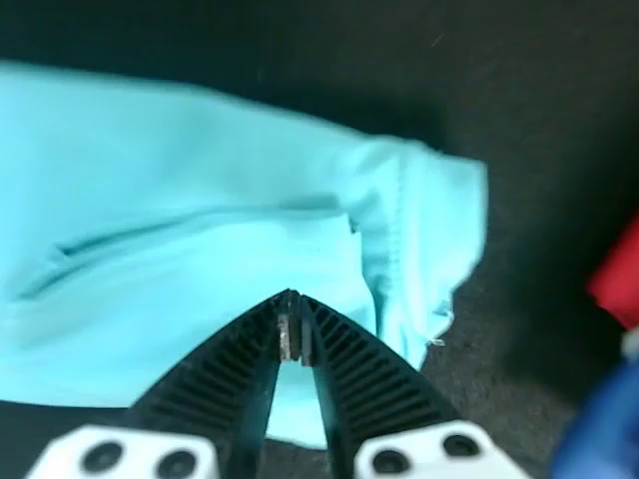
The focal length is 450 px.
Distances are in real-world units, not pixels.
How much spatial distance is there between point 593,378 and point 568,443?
0.038 metres

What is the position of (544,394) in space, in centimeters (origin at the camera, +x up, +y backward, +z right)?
(-6.4, -18.7, 8.7)

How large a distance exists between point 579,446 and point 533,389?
34 millimetres

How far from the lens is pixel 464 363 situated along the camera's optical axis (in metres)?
0.183

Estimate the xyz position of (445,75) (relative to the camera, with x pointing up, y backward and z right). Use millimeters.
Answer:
(56, -155, 38)

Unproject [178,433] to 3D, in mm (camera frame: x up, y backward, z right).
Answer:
(-35, -82, -28)

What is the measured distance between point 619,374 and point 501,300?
0.045 metres

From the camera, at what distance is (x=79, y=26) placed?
149mm

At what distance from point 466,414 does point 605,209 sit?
0.098m

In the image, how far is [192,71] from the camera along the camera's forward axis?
0.504 feet

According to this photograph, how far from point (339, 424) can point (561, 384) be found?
13.8 cm

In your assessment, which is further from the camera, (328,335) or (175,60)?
(175,60)

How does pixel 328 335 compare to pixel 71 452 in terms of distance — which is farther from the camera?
pixel 328 335

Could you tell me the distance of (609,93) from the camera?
15.8 centimetres

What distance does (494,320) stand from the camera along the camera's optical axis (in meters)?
0.179

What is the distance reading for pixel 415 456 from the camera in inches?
2.94

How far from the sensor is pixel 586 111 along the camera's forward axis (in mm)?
160

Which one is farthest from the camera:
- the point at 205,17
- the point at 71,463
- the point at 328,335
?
the point at 205,17

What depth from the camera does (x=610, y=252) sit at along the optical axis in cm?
17.3

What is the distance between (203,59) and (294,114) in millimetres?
35

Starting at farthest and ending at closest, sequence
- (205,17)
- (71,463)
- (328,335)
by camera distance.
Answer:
(205,17), (328,335), (71,463)

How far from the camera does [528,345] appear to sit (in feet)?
0.596

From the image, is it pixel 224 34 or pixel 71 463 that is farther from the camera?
pixel 224 34
